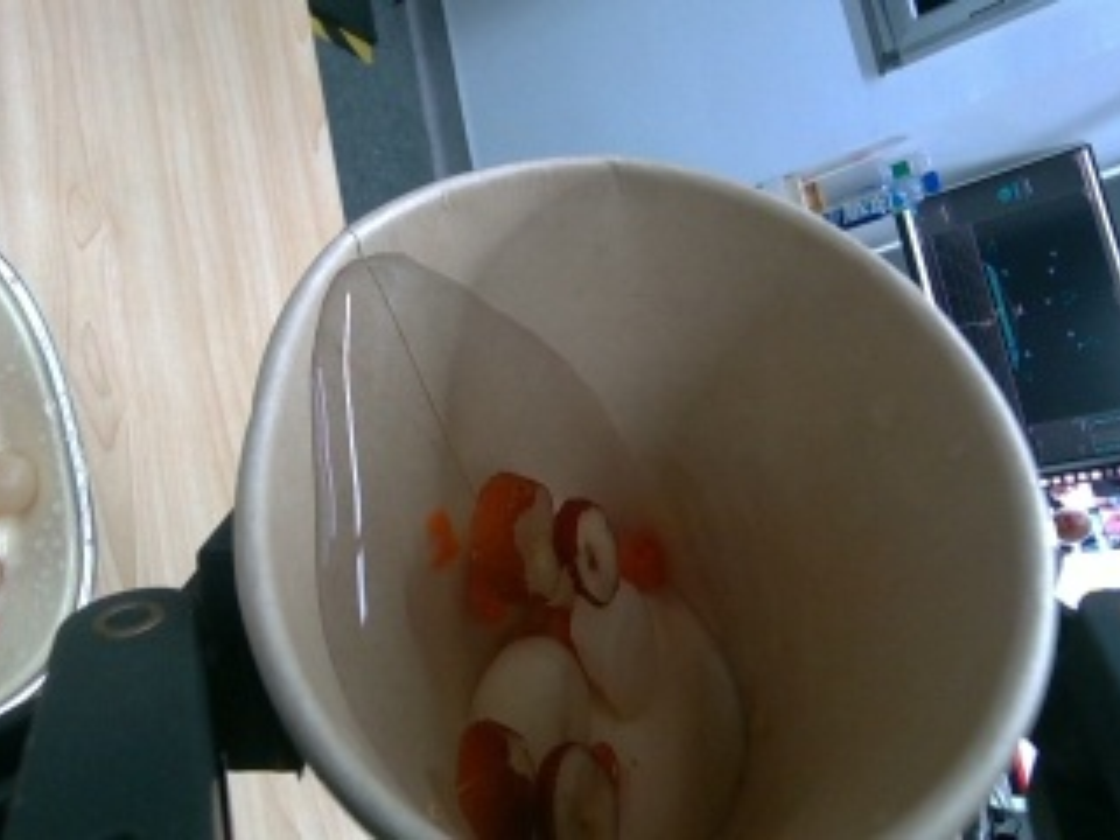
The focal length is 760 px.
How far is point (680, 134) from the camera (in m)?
1.475
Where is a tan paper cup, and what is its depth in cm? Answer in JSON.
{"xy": [754, 397], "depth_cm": 11.2}
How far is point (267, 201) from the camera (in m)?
0.471
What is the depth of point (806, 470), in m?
0.105
